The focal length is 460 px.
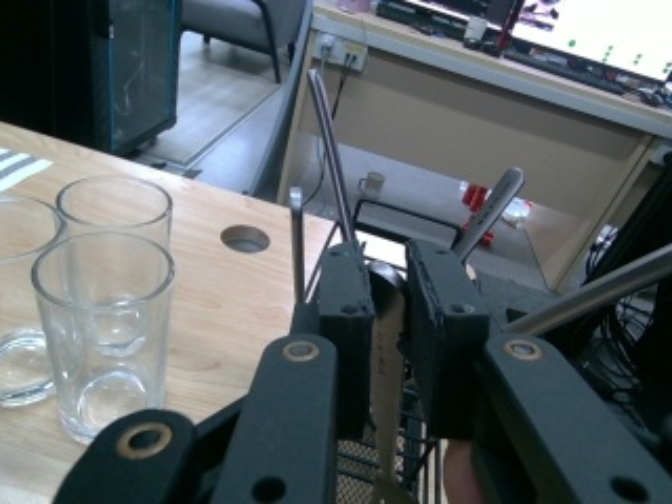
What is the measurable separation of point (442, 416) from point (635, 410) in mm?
1473

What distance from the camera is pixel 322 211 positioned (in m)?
1.867

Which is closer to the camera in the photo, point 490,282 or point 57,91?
point 57,91

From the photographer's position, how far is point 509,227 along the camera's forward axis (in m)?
2.209

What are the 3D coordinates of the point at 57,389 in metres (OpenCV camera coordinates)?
(-0.148, 0.073, 0.244)

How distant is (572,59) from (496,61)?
1.602 feet

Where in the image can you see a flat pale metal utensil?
(387, 347)

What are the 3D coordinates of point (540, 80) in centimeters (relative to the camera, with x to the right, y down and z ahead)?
(65.0, -54.4, 142.6)

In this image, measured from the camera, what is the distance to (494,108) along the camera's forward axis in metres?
1.503

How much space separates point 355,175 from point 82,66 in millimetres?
1228

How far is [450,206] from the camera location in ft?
7.311

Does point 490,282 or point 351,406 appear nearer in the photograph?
point 351,406

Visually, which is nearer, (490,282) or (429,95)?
(429,95)

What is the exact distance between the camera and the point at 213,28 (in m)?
3.043

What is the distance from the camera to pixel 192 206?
49.1 cm

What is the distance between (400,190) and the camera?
2.247 metres

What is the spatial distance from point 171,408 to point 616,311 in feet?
4.858

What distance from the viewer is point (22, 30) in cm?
123.4
